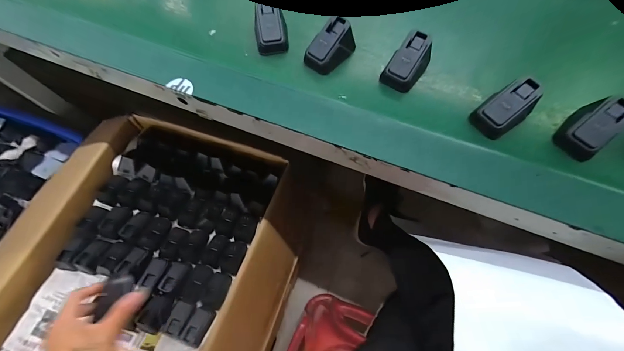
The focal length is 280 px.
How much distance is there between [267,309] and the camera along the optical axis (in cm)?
66.2

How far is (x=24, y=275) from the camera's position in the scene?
0.524 meters

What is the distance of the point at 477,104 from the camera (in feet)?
1.121

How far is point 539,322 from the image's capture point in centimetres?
33.0

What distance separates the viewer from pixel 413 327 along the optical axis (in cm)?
35.4

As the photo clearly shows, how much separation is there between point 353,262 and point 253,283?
46.3 centimetres

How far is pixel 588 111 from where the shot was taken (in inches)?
12.16

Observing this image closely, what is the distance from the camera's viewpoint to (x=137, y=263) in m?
0.553

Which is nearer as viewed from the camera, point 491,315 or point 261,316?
point 491,315

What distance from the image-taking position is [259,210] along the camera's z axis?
2.099ft

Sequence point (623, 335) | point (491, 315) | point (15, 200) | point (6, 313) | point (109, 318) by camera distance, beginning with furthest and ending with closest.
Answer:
point (15, 200) > point (6, 313) > point (491, 315) > point (109, 318) > point (623, 335)

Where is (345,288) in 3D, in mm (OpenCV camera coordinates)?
(119, 398, 970)

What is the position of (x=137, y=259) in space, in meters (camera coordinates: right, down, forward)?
(-0.356, 0.170, 0.559)

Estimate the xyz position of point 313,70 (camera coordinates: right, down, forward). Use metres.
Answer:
(0.002, -0.142, 0.372)

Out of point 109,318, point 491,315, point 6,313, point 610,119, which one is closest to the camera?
point 610,119

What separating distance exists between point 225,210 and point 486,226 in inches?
20.86

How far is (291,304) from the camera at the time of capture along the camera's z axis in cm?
91.4

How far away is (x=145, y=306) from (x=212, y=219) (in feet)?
0.658

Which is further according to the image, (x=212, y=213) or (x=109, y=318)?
(x=212, y=213)

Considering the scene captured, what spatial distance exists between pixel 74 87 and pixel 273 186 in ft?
2.452

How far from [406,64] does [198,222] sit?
508mm

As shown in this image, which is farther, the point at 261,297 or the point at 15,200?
the point at 15,200

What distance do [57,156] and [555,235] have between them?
1.191m
